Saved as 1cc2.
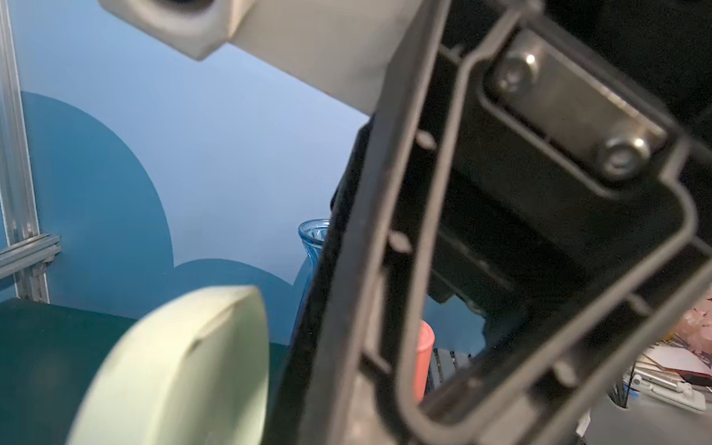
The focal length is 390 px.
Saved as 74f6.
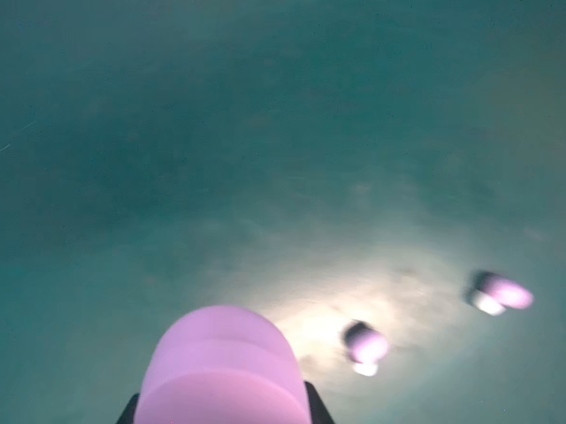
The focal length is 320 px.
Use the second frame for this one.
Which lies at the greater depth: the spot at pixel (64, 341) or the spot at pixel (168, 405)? spot at pixel (64, 341)
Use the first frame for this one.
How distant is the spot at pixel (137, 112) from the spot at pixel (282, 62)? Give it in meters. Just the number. 0.610
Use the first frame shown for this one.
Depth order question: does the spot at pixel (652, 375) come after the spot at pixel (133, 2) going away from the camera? Yes
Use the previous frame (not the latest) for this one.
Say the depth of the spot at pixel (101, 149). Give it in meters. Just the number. 0.619
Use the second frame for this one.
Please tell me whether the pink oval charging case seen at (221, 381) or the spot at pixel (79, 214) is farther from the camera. spot at pixel (79, 214)
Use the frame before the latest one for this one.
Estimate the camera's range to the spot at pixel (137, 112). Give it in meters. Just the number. 0.604
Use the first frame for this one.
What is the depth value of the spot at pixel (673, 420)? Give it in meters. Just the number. 0.615
